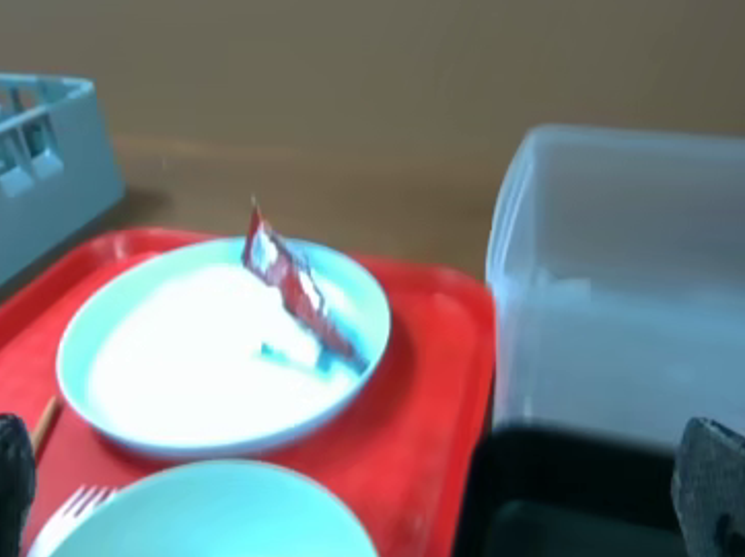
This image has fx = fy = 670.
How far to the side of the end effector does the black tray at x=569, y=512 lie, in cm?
right by 9 cm
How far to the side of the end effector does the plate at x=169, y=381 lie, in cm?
left by 10 cm
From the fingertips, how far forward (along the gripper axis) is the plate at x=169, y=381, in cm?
22 cm
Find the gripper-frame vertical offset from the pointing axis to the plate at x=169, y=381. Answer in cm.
down by 17 cm
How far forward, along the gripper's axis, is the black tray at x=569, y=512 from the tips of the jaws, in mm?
133 mm
